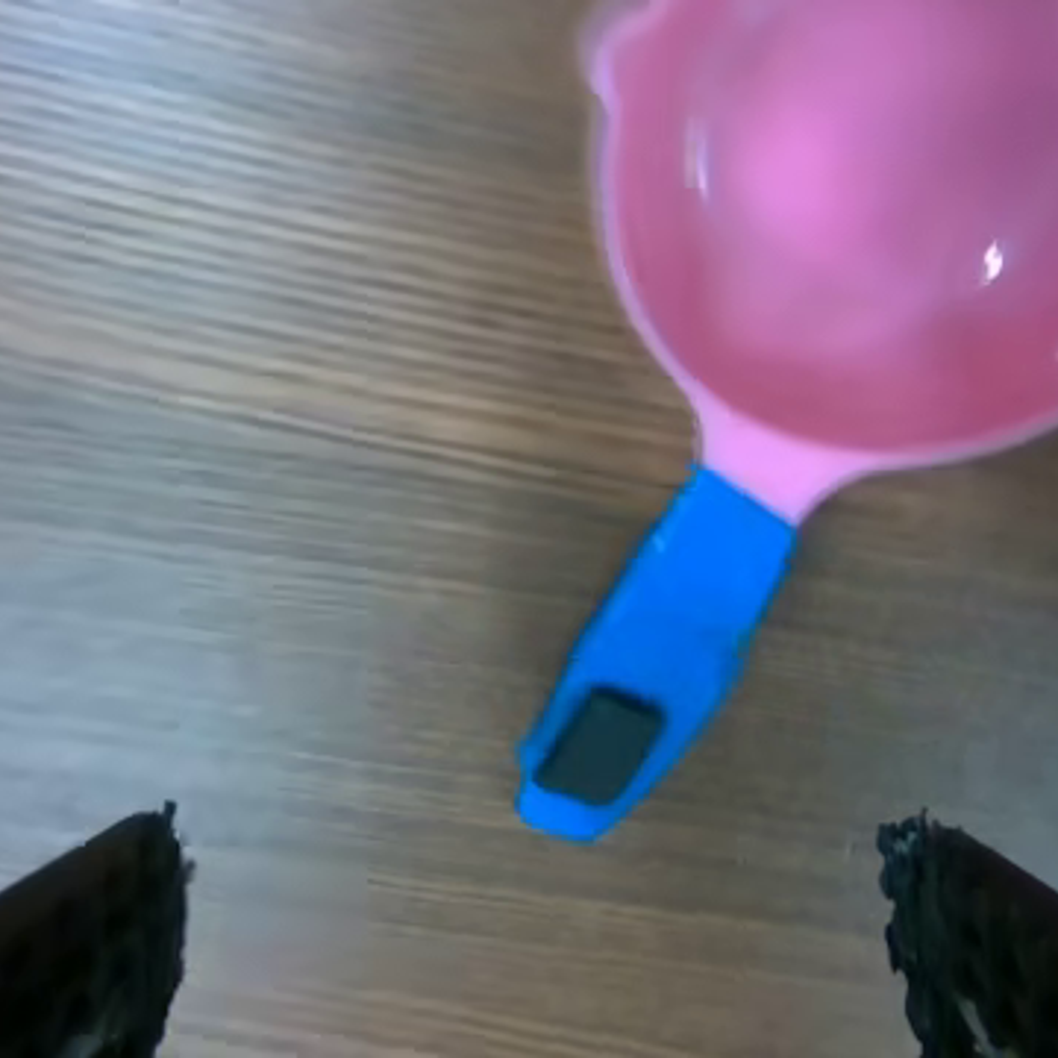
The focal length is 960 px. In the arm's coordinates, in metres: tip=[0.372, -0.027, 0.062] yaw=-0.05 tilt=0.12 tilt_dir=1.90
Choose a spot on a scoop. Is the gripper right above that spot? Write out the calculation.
Scoop: at (938, 189)
Going straight down, the gripper lands at: (573, 580)
Error right in the image ~ 0.052 m
Error up in the image ~ 0.065 m
Image right, in the arm's axes = (cos(yaw), sin(yaw)) = (cos(-0.05), sin(-0.05)) = (0.999, -0.050)
Image up, in the arm's axes = (-sin(yaw), cos(yaw)) = (0.050, 0.999)
Move = error right * image right + error up * image up = 0.052 * (0.999, -0.050) + 0.065 * (0.050, 0.999) = (0.055, 0.062) m
New position = tip + move = (0.372, -0.027) + (0.055, 0.062) = (0.427, 0.035) m
Length of the move = sqrt(0.055**2 + 0.062**2) = 0.083 m
Lined up (within 0.02 m)? 0.083 >= 0.02, so no
